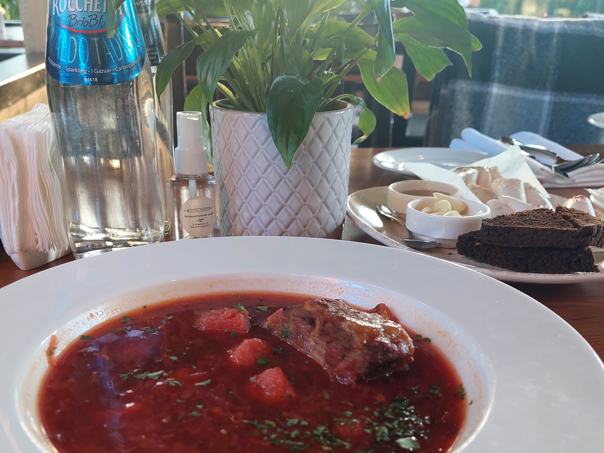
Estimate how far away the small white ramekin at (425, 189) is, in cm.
54.0
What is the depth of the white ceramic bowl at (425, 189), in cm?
54.0
